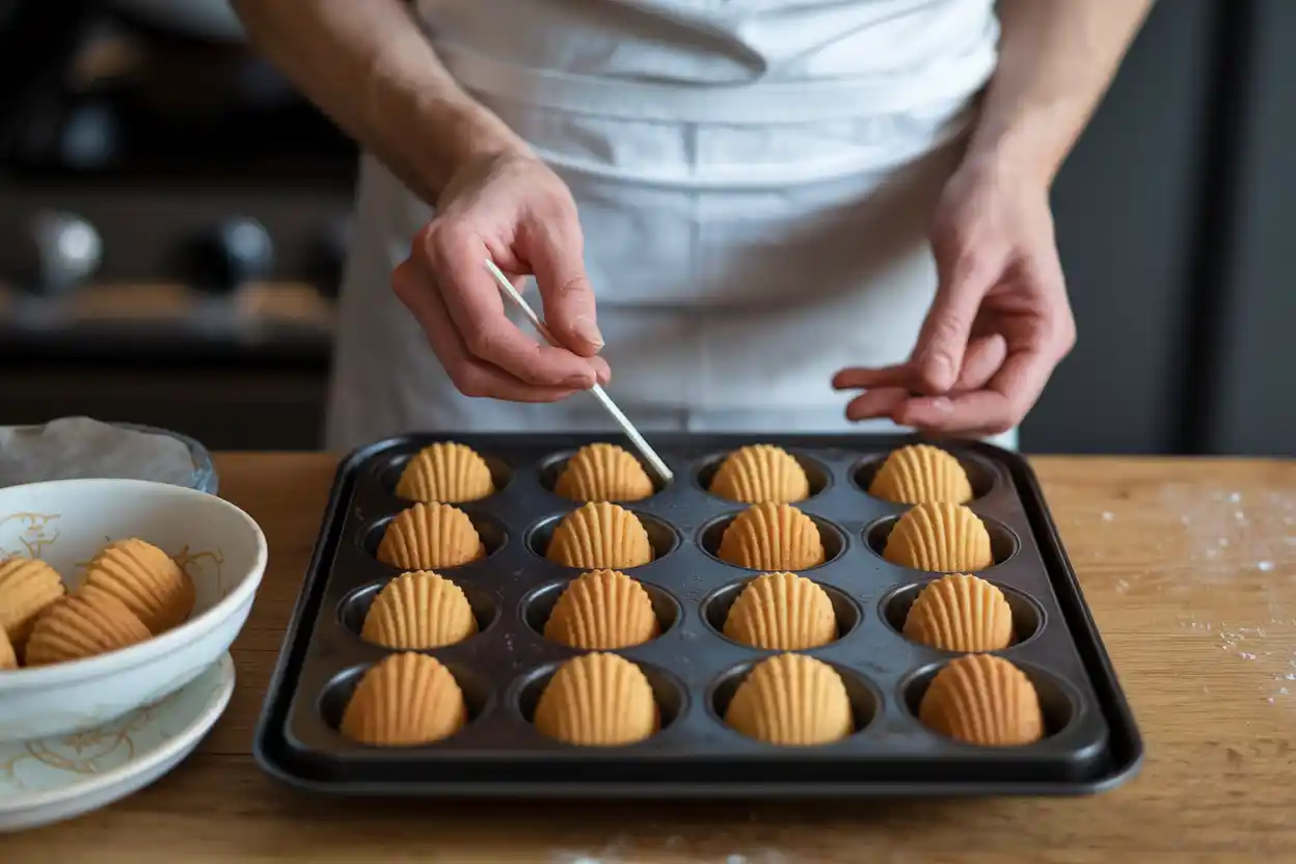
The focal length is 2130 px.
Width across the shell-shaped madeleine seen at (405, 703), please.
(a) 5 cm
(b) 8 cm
(a)

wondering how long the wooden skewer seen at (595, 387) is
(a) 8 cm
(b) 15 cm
(b)

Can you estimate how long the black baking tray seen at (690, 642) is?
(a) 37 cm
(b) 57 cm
(a)

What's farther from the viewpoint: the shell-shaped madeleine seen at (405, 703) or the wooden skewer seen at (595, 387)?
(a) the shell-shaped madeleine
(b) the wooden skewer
(b)

